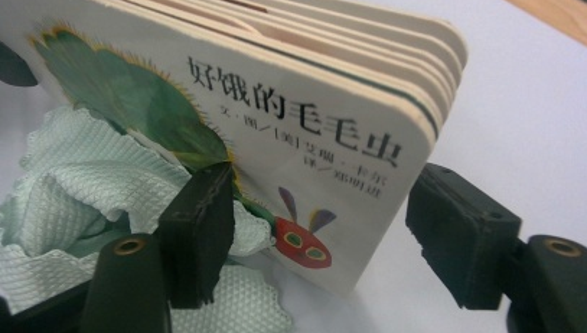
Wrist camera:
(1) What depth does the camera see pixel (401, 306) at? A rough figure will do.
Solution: 15 centimeters
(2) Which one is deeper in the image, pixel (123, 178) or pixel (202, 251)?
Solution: pixel (123, 178)
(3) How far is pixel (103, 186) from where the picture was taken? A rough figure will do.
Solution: 12 centimeters
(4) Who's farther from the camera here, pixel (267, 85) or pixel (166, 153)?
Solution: pixel (166, 153)
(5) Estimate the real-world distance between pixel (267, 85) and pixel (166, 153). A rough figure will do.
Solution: 9 centimeters
